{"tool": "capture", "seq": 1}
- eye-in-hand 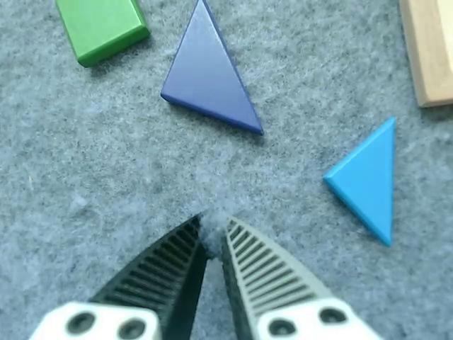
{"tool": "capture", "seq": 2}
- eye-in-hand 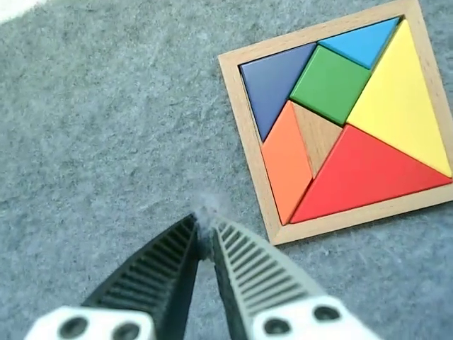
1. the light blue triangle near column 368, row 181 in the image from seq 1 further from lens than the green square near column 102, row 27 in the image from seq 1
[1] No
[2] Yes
1
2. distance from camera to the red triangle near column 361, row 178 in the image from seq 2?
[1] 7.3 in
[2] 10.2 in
1
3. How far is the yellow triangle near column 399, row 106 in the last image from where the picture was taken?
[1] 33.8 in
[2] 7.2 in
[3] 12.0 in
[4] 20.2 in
2
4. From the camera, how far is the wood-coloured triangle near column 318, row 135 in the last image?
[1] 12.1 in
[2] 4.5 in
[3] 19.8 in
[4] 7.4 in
4
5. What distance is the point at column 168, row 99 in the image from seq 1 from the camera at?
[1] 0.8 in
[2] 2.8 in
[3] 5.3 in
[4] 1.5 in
3
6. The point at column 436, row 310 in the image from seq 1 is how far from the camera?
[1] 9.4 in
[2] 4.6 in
2
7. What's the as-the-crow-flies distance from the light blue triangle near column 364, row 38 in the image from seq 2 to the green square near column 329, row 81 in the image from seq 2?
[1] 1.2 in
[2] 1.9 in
1
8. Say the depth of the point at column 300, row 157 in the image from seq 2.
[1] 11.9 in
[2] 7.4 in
2
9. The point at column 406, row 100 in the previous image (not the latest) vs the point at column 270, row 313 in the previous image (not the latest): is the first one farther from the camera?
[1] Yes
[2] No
1
